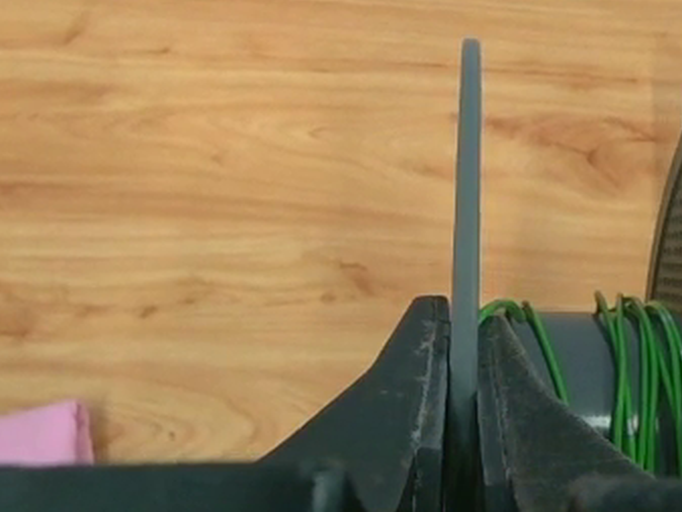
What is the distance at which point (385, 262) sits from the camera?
19.47 inches

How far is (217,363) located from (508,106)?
23.1cm

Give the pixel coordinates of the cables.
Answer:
(652, 375)

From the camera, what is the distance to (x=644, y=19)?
0.55 m

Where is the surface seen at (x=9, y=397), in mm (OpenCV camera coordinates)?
(-167, 72, 478)

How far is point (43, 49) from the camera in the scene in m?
0.57

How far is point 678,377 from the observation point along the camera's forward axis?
160 millimetres

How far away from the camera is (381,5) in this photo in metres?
0.57

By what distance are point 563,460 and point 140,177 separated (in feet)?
1.54

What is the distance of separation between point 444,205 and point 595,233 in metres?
0.09

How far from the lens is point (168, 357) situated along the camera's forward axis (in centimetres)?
48.0

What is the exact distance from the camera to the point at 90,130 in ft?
1.78

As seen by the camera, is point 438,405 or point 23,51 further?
point 23,51

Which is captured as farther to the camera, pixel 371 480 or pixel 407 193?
pixel 407 193

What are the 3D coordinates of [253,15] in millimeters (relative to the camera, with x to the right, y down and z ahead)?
(-55, -156, 572)

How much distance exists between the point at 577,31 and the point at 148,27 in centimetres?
27.6

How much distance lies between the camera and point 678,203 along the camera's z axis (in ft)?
0.72
